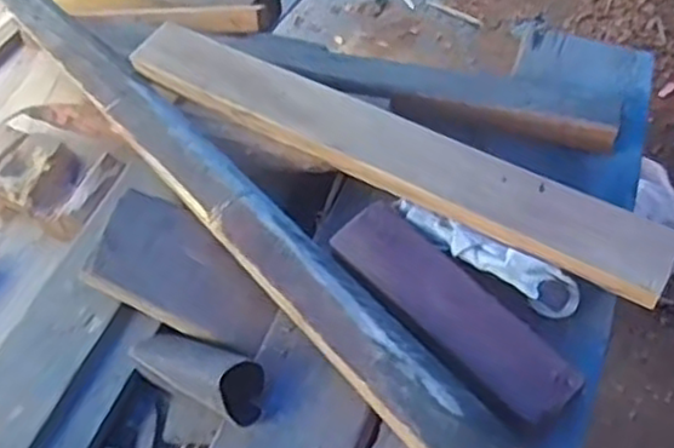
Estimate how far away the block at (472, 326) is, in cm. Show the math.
Edges: (352, 218), (559, 411)
Physical size ≈ 18.2 cm
Size in the image = √((559 − 352)² + (411 − 218)²) = 283 px
Focal length ≈ 800 px
Depth = focal length × physical size / size in the image = 800 × 18.2 / 283 = 51.4 cm
